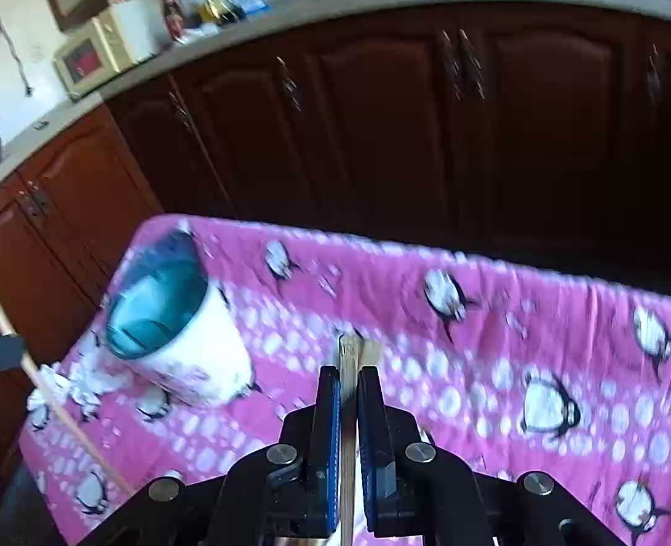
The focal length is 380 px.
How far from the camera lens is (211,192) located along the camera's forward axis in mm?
1262

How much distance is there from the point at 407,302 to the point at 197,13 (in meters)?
1.30

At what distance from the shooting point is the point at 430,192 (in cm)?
95.2

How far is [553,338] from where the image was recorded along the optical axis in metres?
0.27

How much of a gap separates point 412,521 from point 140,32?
1.68 m

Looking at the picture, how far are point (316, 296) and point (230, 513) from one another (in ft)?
1.10

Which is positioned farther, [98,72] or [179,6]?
[98,72]

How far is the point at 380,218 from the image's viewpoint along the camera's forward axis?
1.08 metres

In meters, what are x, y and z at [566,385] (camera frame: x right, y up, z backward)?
(0.188, -0.090, -0.257)

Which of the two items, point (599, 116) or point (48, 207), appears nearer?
point (599, 116)

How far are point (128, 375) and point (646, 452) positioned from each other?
1.776 ft

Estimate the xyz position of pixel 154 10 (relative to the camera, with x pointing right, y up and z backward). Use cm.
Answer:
(-75.2, 109.1, -116.2)

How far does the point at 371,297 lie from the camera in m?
0.36

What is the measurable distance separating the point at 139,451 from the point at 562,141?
93.1cm

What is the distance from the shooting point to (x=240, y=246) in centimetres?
45.8

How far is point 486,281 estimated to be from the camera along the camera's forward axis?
12.28 inches

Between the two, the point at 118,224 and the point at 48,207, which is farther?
the point at 118,224

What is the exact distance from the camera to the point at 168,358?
0.28 m

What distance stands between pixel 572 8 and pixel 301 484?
2.705ft

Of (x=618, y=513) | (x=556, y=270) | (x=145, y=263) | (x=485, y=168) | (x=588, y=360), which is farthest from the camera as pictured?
(x=556, y=270)

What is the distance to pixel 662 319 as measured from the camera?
22.7cm

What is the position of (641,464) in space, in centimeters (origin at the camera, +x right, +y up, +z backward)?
(23.7, -14.6, -19.3)

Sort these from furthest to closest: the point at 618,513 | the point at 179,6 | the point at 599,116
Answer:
the point at 179,6, the point at 599,116, the point at 618,513
